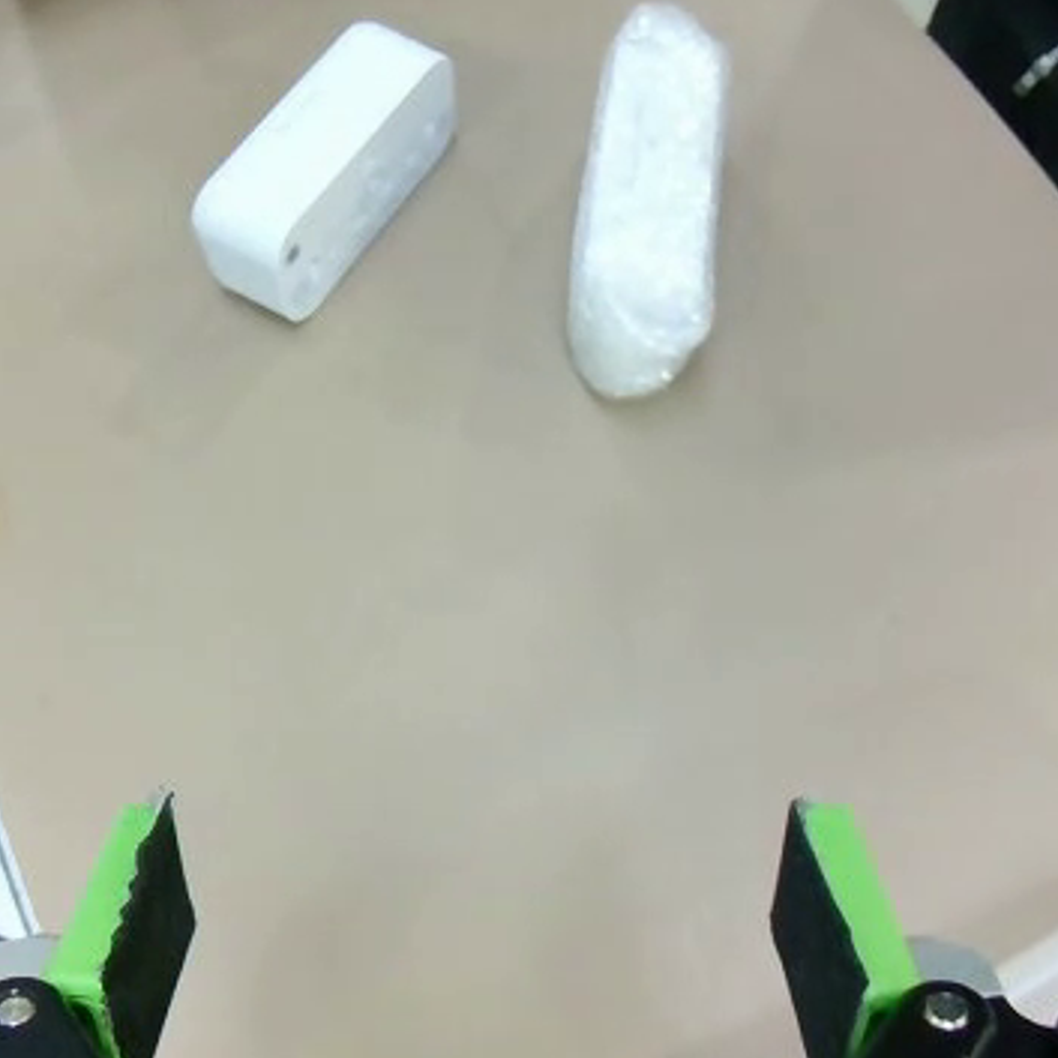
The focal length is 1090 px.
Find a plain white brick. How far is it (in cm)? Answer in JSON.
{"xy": [328, 169], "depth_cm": 43.7}
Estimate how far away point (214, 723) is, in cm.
43.2
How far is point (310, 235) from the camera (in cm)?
44.6
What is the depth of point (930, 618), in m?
0.426
